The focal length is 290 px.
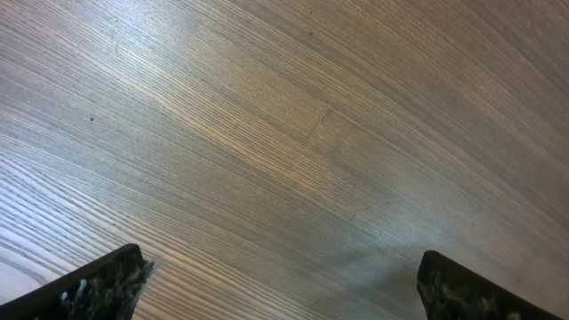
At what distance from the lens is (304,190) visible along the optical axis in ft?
1.13

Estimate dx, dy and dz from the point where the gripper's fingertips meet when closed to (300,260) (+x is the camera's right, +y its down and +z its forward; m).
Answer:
(0.019, 0.090, 0.265)

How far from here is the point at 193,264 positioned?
0.34 m

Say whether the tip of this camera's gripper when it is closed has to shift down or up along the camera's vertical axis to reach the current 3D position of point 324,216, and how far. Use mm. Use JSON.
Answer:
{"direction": "down", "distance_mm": 35}

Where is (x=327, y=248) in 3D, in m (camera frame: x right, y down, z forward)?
(0.053, 0.110, 0.363)

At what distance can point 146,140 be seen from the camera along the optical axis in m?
0.31

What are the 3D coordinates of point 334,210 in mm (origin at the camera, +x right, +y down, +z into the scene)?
(61, 61, 355)

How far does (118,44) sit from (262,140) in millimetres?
175

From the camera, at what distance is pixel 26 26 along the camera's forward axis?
0.902 ft

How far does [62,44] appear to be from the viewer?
0.28 metres

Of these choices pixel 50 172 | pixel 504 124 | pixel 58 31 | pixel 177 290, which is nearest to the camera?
pixel 58 31

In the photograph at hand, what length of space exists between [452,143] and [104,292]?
0.39m

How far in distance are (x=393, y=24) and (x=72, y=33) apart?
1.104ft

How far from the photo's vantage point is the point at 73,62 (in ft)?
0.94

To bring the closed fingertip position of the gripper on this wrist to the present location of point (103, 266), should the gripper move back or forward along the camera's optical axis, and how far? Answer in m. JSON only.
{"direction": "back", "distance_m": 0.021}

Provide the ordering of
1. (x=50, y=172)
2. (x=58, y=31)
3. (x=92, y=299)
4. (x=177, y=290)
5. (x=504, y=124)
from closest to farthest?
(x=92, y=299) → (x=58, y=31) → (x=50, y=172) → (x=177, y=290) → (x=504, y=124)

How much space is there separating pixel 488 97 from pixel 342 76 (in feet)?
0.63

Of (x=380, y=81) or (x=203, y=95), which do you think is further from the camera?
(x=380, y=81)

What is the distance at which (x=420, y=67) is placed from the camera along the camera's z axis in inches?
13.32

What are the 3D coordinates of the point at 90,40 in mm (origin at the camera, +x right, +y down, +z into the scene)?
(-195, -120, 285)

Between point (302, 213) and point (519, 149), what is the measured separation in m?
0.30

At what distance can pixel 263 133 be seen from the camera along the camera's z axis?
1.069 feet

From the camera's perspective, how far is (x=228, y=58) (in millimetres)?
306

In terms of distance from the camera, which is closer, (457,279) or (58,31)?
(457,279)

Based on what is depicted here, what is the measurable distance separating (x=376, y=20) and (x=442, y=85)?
0.11 metres

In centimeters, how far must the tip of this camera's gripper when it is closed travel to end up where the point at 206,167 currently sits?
24.5
